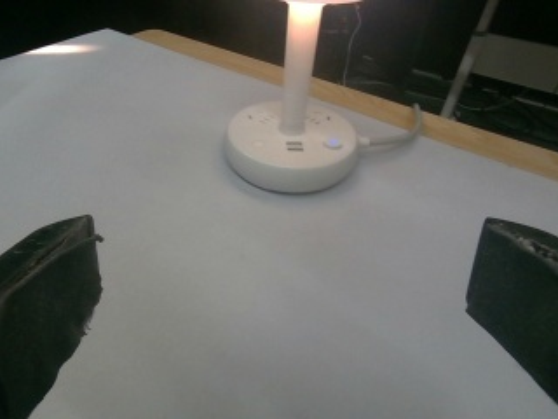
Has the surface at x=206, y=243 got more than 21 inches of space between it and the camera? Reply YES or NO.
NO

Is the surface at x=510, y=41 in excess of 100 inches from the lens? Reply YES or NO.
NO

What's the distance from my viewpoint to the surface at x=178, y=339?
~8.4 inches

